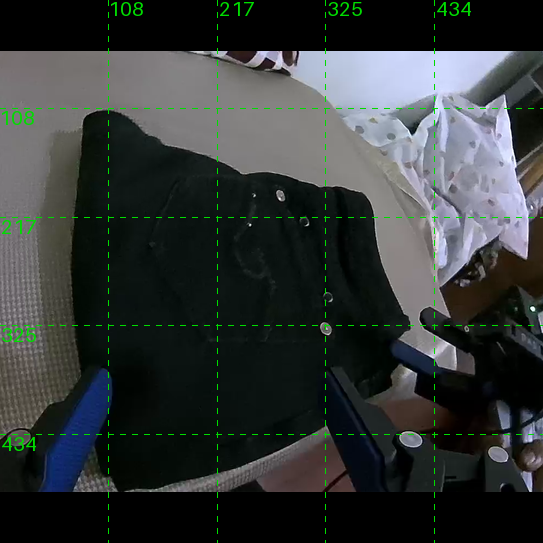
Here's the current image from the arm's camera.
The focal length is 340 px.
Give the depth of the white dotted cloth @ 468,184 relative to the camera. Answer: Roughly 96.3 cm.
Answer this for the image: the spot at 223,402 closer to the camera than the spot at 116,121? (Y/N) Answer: Y
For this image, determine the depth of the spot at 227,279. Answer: Its depth is about 20.8 cm.
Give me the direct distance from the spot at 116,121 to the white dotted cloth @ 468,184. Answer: Roughly 109.7 cm.
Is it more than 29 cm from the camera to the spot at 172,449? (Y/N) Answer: N
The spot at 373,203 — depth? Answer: The depth is 54.6 cm.
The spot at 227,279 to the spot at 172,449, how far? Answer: About 10.7 cm apart.
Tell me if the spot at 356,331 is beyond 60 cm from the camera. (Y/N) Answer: N
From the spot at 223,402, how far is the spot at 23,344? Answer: 11.3 cm
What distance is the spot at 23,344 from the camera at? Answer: It's 14.0 cm away.
